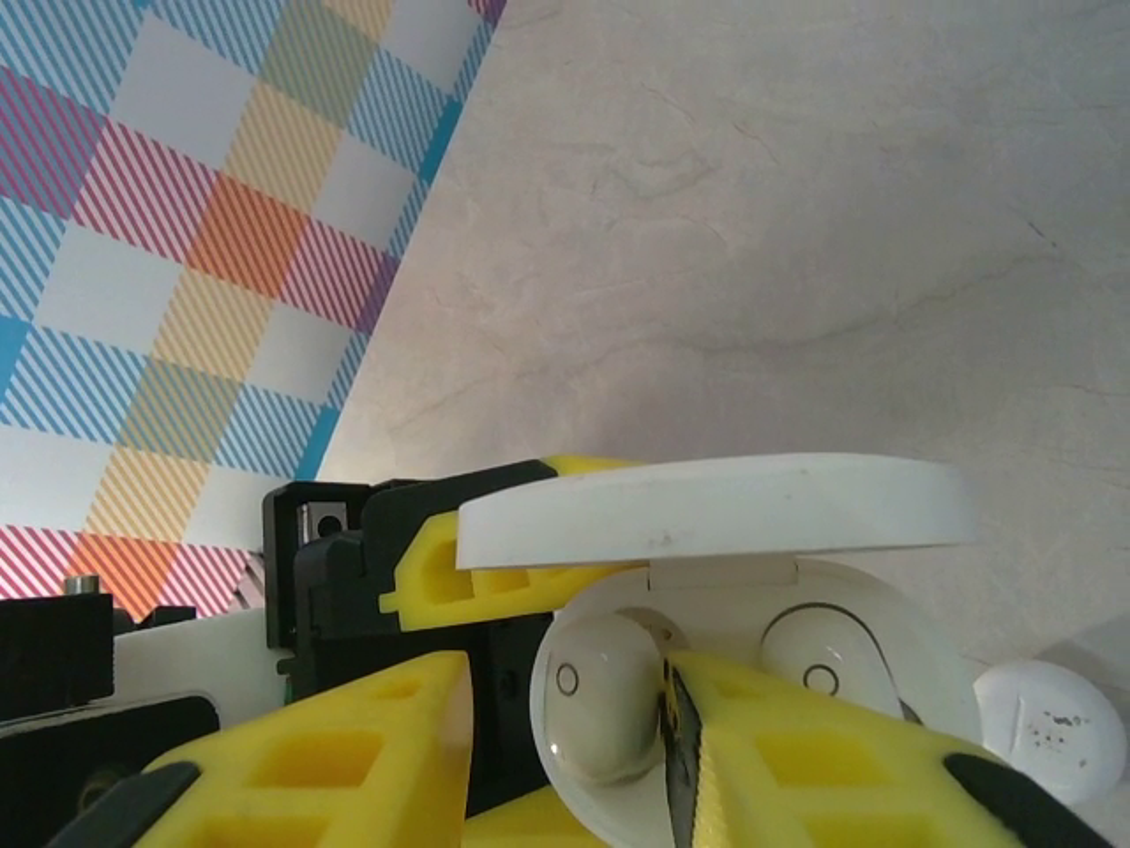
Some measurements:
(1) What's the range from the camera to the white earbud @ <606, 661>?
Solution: Around 9.3 centimeters.
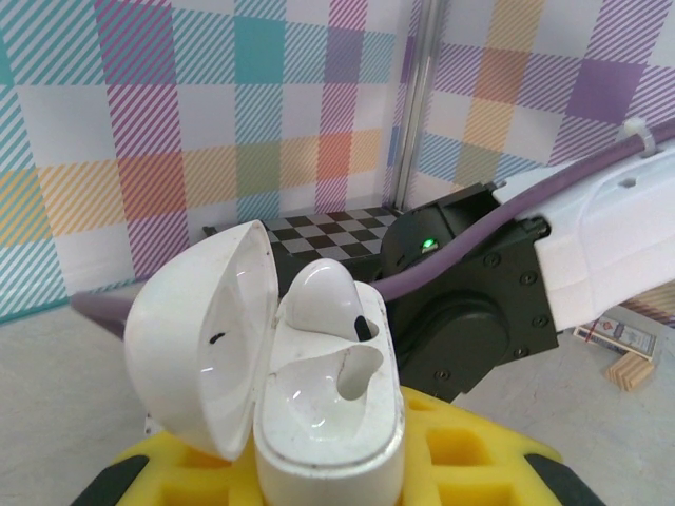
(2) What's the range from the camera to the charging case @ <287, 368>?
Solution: Around 6.2 centimeters.
